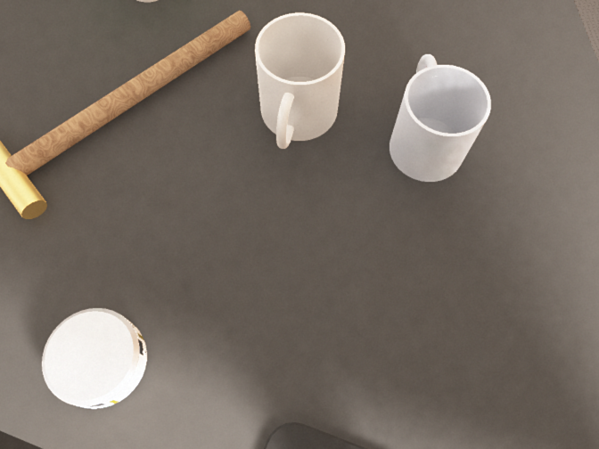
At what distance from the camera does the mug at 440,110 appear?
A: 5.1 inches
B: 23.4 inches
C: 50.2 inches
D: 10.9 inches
B: 23.4 inches

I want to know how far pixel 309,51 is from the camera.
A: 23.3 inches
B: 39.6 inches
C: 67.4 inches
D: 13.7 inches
A: 23.3 inches

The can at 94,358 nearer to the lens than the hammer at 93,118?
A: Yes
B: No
A: Yes

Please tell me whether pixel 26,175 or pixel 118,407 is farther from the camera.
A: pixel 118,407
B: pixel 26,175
B: pixel 26,175

